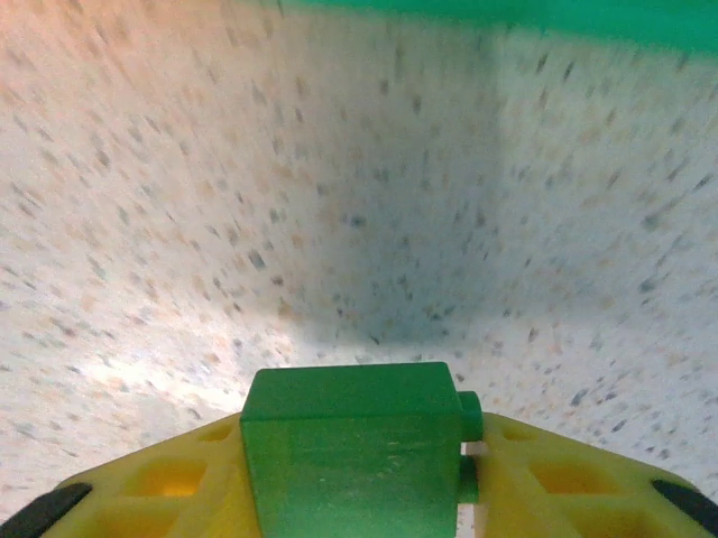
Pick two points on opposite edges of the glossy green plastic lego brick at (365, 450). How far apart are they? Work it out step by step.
Actual size ≈ 3.9 cm
Edges: (246, 450), (460, 450)
Apparent size = 460 − 246 = 214 px
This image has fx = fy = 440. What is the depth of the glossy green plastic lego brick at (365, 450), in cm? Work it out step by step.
Distance = focal length × actual size ÷ apparent size = 440 × 3.9 ÷ 214 = 8.0 cm
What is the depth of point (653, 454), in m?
0.130
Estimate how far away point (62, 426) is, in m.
0.131
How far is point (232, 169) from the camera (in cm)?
10.8
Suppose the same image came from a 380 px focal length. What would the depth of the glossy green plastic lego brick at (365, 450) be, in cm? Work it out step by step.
Distance = focal length × actual size ÷ apparent size = 380 × 3.9 ÷ 214 = 6.9 cm
